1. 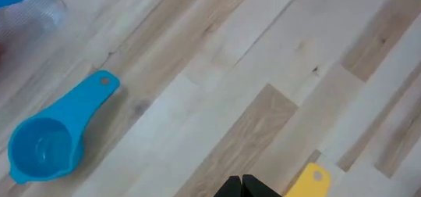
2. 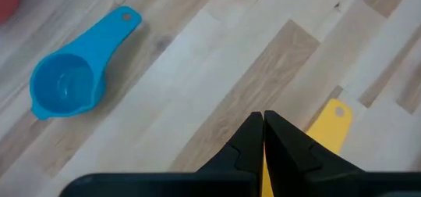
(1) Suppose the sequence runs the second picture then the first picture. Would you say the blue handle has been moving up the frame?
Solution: No.
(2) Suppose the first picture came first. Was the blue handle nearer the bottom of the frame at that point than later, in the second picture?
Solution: Yes.
